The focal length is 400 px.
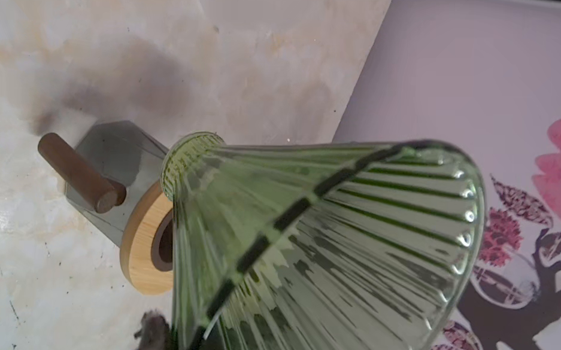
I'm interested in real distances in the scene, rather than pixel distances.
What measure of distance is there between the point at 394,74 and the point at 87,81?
2.231 ft

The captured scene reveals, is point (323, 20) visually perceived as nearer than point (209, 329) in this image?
No

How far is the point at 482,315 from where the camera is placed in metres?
0.78

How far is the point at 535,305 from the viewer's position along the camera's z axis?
0.76m

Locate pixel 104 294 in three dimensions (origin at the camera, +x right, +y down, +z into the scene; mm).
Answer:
(-195, 125, 432)

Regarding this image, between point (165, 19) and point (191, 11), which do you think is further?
point (191, 11)

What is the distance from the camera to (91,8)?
0.921 feet

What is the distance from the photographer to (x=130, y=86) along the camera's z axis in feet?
1.14

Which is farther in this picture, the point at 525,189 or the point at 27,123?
the point at 525,189

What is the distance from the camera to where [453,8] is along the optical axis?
83.2cm

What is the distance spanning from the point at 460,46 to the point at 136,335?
28.46 inches

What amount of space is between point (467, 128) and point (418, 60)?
0.474 feet

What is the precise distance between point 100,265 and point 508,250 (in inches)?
25.48

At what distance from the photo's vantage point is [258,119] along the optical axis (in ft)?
1.85

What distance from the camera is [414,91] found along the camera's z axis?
0.85 metres

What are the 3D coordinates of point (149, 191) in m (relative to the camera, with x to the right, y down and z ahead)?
(-0.094, 0.011, 0.280)

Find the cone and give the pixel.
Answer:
(327, 268)

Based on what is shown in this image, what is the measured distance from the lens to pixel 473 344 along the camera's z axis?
2.573 feet
